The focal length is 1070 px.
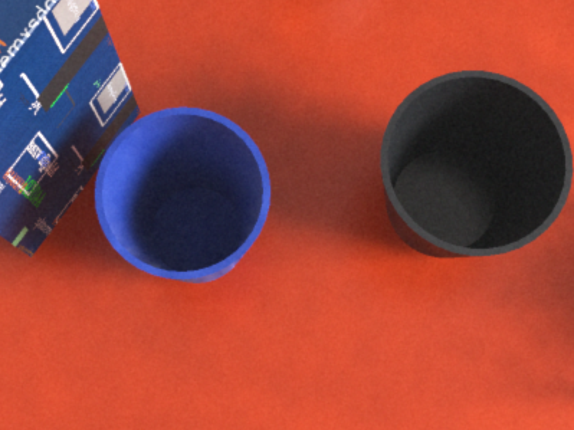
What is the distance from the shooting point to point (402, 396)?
1.694 ft

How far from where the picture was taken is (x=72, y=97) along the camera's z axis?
0.434 meters

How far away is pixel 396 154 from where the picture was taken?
49.3 centimetres

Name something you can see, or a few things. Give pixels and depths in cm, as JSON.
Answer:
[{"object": "cup", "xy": [183, 194], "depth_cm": 52.8}]

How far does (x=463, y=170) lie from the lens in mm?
534

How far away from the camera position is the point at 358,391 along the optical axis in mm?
516
